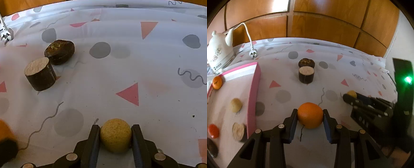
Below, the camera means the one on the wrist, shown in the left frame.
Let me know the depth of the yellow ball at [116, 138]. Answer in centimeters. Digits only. 10.2
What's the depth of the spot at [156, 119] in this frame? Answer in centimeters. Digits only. 12.5
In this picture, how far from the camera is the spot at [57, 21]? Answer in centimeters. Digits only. 29.5
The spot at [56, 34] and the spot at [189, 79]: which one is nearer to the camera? spot at [189, 79]
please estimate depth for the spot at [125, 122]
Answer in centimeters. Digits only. 11.1
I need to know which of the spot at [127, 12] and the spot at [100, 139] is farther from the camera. spot at [127, 12]
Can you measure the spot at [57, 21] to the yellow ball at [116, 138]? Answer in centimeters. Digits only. 28.8
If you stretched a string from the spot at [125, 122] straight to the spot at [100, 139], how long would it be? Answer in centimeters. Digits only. 2.5
